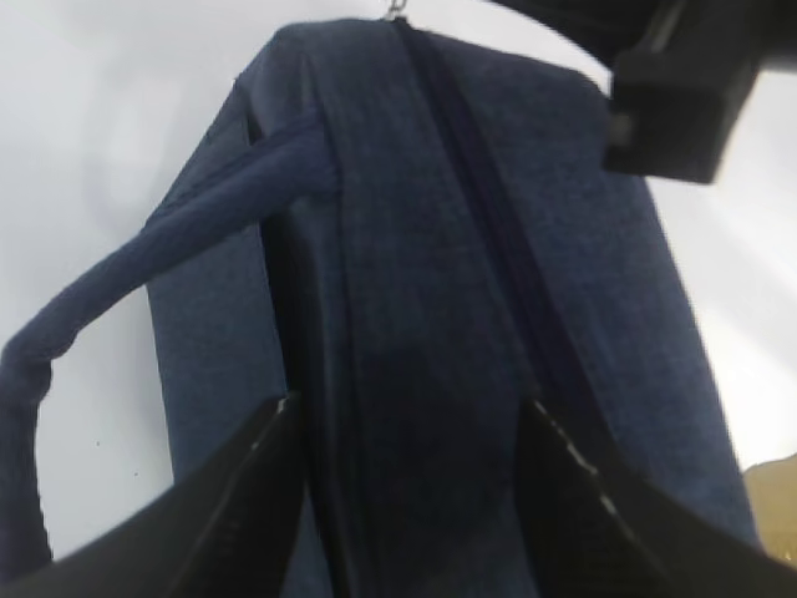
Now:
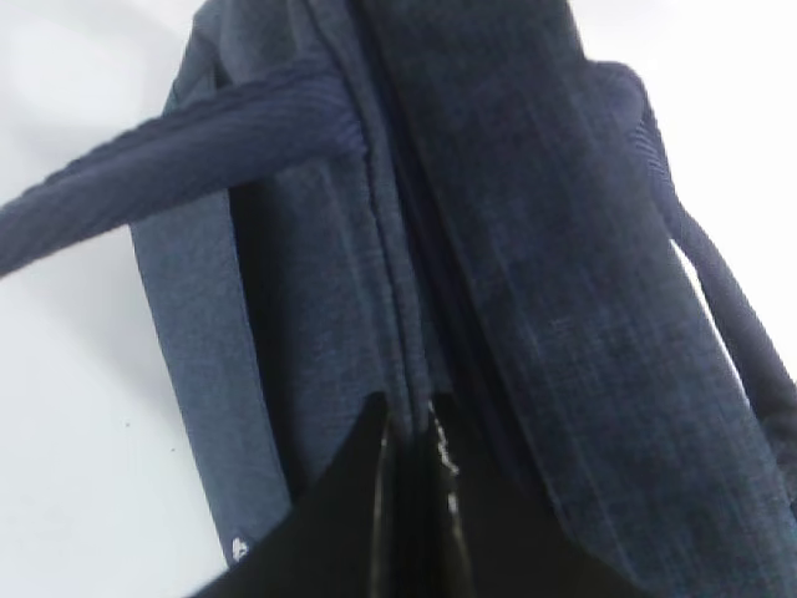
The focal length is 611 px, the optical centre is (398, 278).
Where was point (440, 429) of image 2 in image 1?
on the gripper
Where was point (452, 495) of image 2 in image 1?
on the gripper
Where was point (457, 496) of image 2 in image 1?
on the gripper
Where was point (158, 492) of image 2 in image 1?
[99, 513]
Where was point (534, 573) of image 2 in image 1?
on the gripper
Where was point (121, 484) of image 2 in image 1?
[64, 499]
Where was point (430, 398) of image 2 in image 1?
moved
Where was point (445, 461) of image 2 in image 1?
on the gripper
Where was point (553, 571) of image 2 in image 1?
on the gripper
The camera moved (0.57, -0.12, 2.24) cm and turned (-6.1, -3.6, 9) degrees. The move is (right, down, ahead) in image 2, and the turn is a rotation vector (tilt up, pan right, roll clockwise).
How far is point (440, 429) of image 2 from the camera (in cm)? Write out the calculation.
Same point in image 1: it moves with the camera, so can't triangulate
Depth by eye: about 10.1 cm
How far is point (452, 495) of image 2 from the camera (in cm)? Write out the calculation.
Same point in image 1: it moves with the camera, so can't triangulate
Depth by eye: about 8.3 cm
